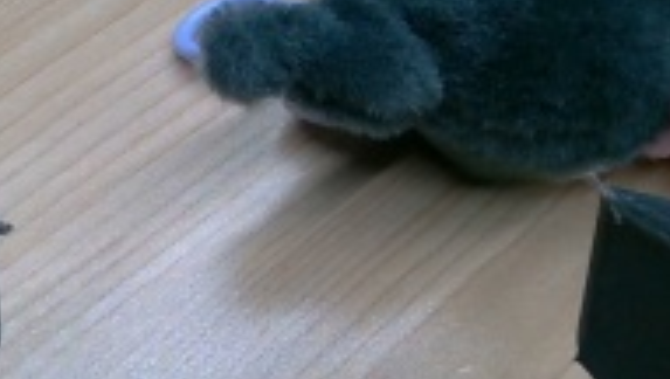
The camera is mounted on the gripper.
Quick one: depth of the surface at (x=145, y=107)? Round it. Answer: 17cm
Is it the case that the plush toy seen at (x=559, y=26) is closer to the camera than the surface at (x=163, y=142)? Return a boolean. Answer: true
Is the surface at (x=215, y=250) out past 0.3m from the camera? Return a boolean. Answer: false
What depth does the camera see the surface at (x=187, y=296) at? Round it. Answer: 14cm
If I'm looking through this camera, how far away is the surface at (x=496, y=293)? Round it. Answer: 15cm
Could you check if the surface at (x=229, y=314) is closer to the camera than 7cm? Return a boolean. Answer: false
